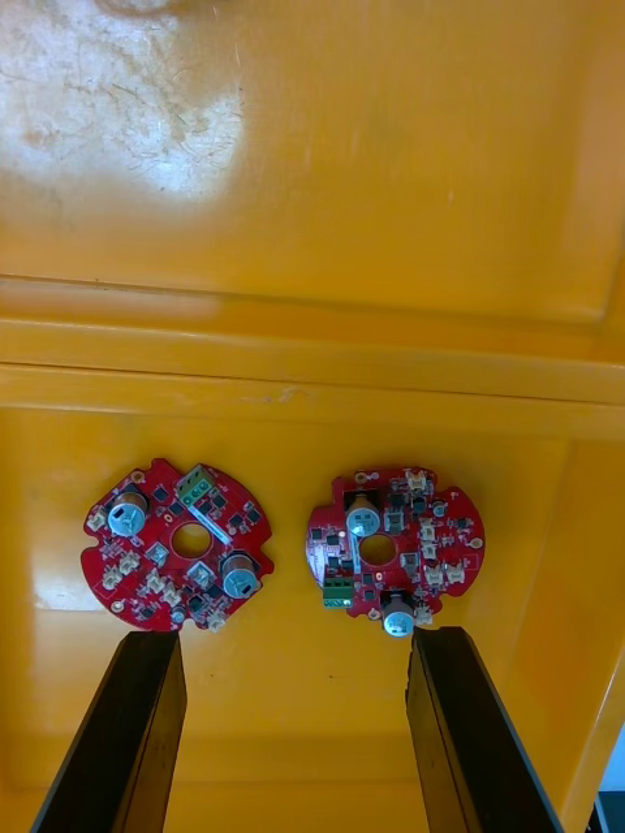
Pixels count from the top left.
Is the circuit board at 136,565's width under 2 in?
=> No.
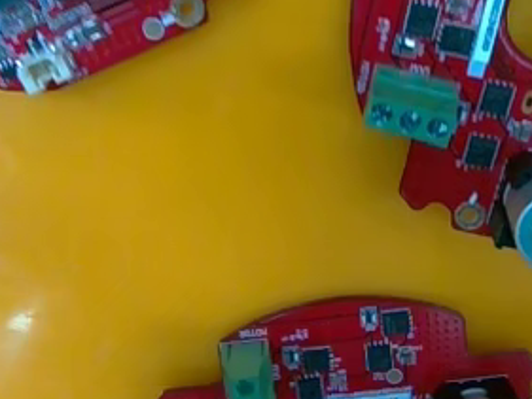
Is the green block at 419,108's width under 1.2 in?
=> Yes.
